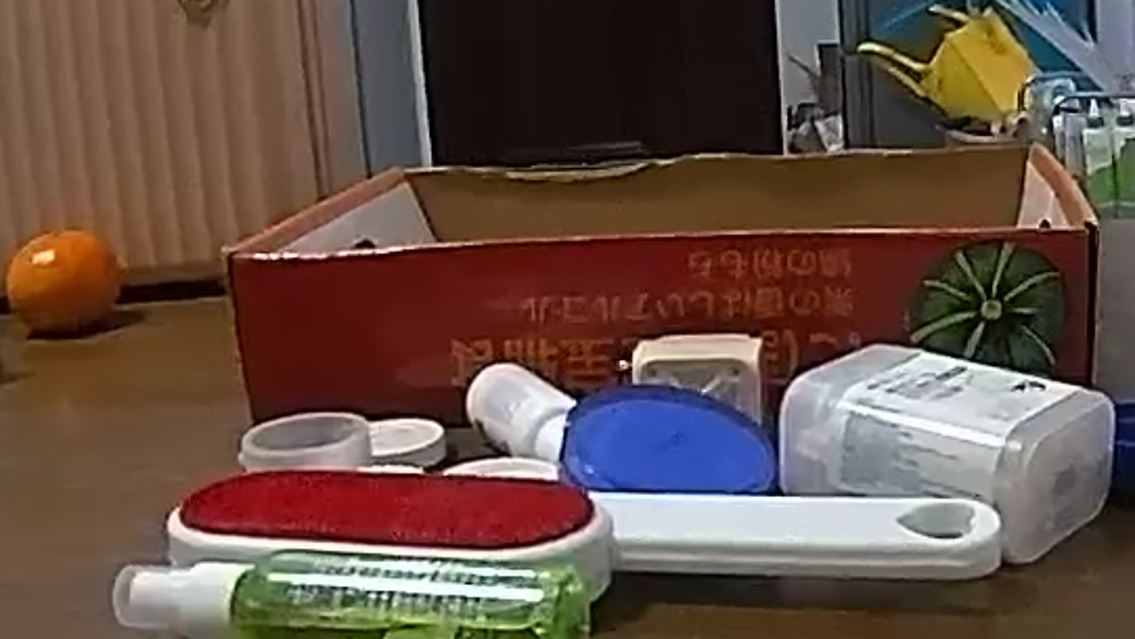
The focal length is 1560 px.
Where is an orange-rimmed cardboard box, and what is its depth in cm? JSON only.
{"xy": [405, 283], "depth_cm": 57.5}
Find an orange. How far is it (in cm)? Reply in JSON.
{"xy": [57, 283], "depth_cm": 79.2}
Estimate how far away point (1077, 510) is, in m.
0.445
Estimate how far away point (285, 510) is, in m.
0.432
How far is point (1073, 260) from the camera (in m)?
0.532
